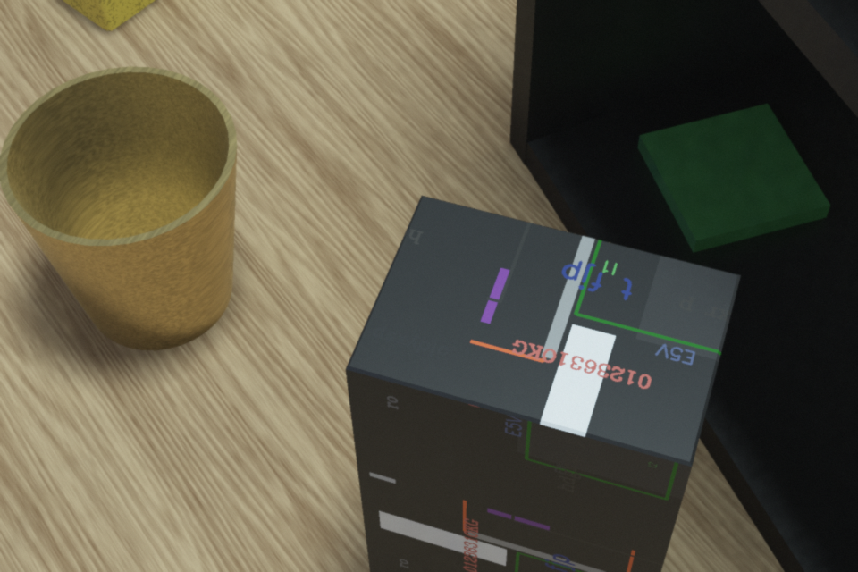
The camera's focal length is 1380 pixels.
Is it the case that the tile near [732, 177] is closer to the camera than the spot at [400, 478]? no
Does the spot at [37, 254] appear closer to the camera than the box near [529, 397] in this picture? no
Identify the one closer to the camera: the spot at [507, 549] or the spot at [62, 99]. spot at [507, 549]
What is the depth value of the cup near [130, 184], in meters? 0.583
